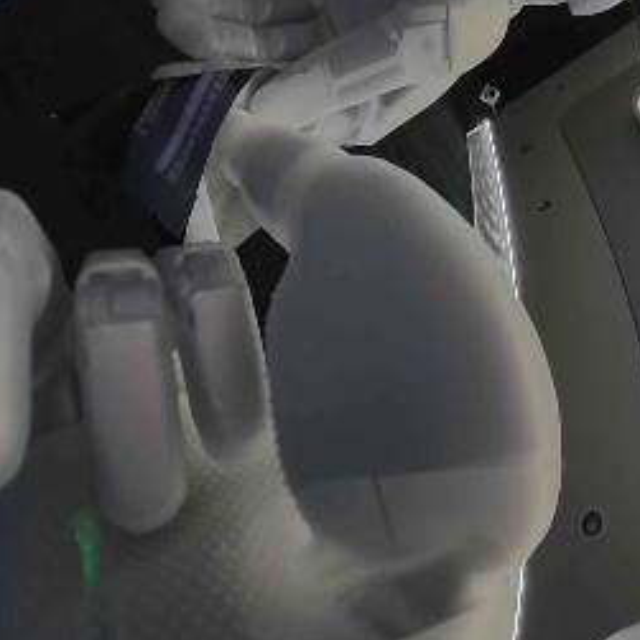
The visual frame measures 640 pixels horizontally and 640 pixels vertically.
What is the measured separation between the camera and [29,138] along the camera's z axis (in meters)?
0.389

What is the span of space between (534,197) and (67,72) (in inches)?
91.50

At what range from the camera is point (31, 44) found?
382 mm

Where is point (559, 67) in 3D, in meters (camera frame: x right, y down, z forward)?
(1.992, -1.455, 2.072)

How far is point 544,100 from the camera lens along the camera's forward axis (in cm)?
210.2

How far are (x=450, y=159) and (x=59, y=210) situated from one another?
7.360 ft

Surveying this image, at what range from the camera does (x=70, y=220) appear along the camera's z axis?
0.441 metres

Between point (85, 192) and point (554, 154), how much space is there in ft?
8.109

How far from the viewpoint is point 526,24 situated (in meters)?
1.972

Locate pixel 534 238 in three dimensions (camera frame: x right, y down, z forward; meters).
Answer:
(1.240, -0.312, 1.767)

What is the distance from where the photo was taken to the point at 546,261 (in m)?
1.641

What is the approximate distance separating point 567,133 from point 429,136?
99.5 centimetres

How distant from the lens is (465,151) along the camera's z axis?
8.249 ft

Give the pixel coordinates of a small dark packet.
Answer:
[182,131]

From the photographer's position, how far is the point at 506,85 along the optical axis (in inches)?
91.92
